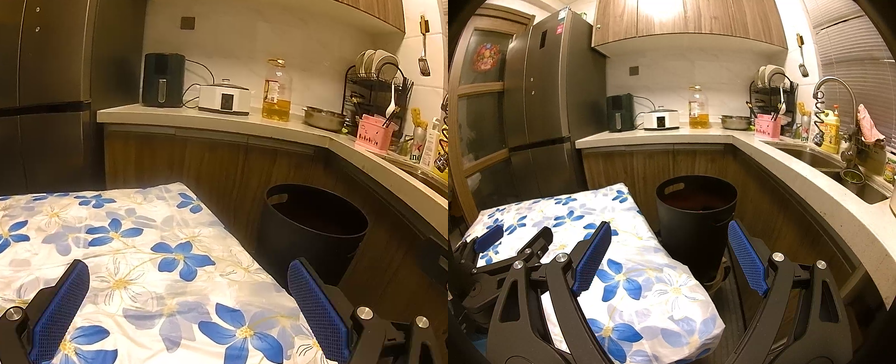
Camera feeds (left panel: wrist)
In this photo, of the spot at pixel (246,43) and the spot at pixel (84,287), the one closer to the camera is the spot at pixel (84,287).
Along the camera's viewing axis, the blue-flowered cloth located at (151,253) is 35 centimeters out.
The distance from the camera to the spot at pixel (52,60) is 68 centimeters.
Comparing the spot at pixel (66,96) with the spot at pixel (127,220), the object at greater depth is the spot at pixel (66,96).
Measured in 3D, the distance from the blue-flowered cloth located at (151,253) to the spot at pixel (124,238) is 6 centimeters.
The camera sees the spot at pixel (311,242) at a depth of 36 centimeters.
